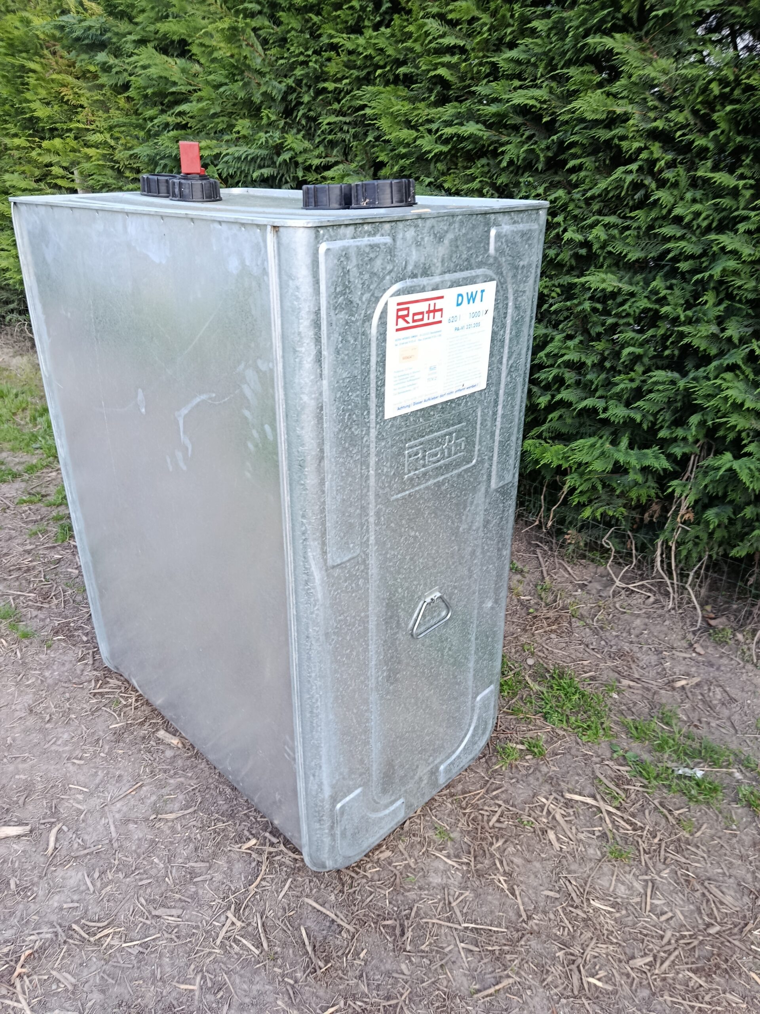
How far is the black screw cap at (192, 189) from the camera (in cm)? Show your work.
Edges: (169, 188), (219, 188)
Actual span ≈ 12.5 cm
Span in pixels = 219 − 169 = 50 px
Focal length ≈ 700 px
Distance = focal length × actual span / span in pixels = 700 × 12.5 / 50 = 175.0 cm
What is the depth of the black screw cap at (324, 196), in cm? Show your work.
Edges: (302, 197), (351, 196)
Actual span ≈ 10.2 cm
Span in pixels = √((351 − 302)² + (197 − 196)²) = 49 px
Distance = focal length × actual span / span in pixels = 700 × 10.2 / 49 = 145.7 cm
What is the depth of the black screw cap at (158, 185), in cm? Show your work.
Edges: (140, 176), (177, 177)
Actual span ≈ 10.0 cm
Span in pixels = √((177 − 140)² + (177 − 176)²) = 37 px
Distance = focal length × actual span / span in pixels = 700 × 10.0 / 37 = 189.2 cm
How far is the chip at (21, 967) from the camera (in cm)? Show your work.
Edges: (28, 949), (13, 981)
Actual span ≈ 7.6 cm
Span in pixels = √((28 − 13)² + (981 − 949)²) = 35 px
Distance = focal length × actual span / span in pixels = 700 × 7.6 / 35 = 152.0 cm
